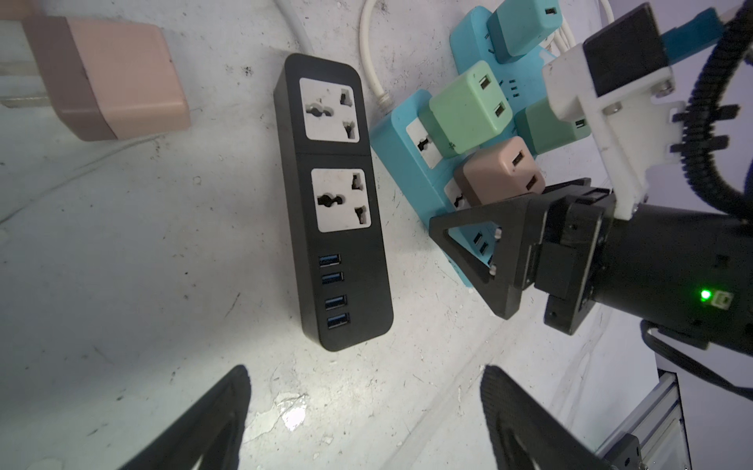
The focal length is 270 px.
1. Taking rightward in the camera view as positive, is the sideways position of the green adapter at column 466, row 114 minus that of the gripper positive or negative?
Positive.
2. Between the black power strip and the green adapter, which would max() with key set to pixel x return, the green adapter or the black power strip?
The green adapter.
